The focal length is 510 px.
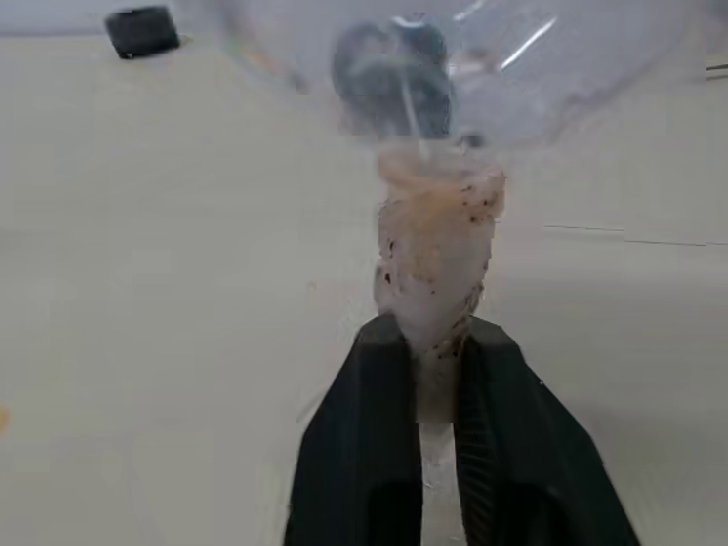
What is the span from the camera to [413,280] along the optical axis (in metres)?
0.074

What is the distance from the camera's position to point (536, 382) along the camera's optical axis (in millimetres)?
72

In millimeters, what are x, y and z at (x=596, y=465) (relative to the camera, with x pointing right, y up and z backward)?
(30, -25, -63)

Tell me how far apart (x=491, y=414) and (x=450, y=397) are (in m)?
0.018

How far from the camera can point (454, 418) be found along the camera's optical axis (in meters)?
0.085

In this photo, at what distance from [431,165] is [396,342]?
27 millimetres

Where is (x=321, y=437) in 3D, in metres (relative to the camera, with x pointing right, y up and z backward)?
(-0.006, -0.022, -0.066)

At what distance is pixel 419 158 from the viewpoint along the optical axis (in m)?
0.070

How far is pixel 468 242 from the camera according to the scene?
0.235 feet

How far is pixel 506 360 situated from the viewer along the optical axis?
0.245ft

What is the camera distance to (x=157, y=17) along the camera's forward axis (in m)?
0.493

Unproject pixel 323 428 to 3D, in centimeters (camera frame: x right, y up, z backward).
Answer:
(-0.5, -2.1, -6.7)

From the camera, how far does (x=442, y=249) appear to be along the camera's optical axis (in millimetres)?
72

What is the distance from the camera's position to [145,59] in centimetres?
50.2
